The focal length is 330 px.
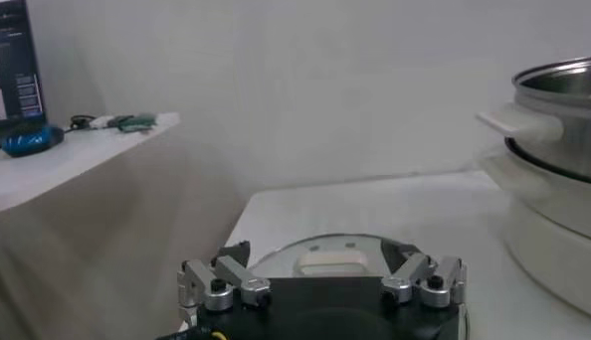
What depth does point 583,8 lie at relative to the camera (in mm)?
544

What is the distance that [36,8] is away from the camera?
0.666 metres

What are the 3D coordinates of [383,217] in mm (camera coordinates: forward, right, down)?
(552, 149, 80)

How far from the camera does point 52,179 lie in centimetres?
33.6

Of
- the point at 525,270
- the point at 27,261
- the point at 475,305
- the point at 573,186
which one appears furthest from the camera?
the point at 27,261

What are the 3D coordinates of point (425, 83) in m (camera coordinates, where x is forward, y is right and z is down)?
(0.619, 0.248, -0.166)

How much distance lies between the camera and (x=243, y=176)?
73.7 cm

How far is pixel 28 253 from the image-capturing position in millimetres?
884

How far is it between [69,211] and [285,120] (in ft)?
1.977

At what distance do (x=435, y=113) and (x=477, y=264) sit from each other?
1.072ft

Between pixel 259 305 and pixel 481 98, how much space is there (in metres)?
0.623

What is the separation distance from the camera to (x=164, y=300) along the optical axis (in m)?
0.891

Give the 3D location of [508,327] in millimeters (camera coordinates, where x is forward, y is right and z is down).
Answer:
(322, 215, 158)

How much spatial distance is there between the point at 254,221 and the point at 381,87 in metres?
0.353

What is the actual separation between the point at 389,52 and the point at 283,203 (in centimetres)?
35.4

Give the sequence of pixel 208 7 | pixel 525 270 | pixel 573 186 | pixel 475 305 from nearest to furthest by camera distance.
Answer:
1. pixel 573 186
2. pixel 475 305
3. pixel 525 270
4. pixel 208 7

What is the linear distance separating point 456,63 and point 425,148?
171mm

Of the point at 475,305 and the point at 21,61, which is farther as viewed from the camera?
the point at 21,61

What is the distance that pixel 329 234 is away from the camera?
520 mm

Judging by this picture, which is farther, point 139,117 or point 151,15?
point 151,15

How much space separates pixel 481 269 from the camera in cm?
40.2

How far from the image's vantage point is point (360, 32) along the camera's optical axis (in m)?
0.603

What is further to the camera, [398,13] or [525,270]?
[398,13]
